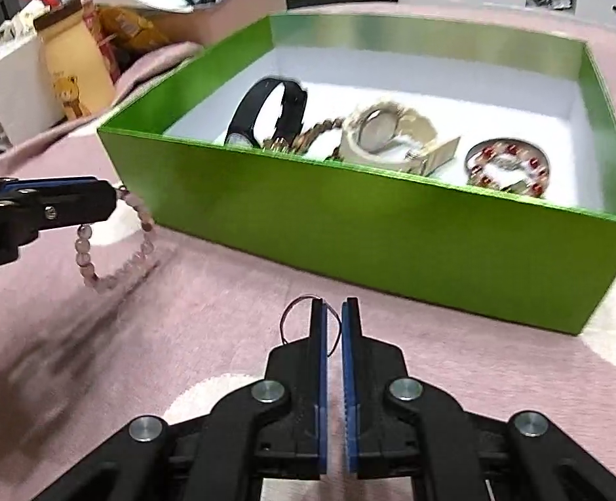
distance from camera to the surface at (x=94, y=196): 162 millimetres.
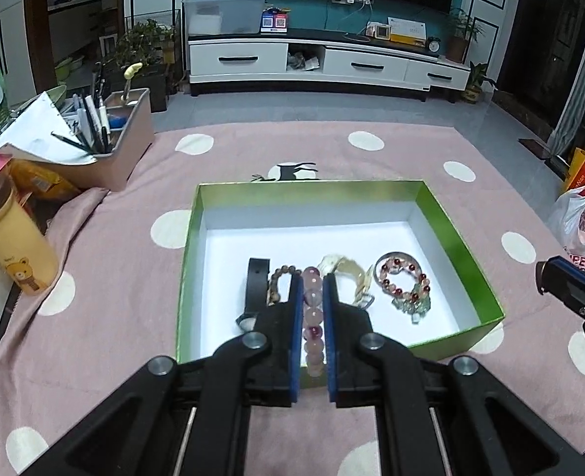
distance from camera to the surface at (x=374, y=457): 202 millimetres.
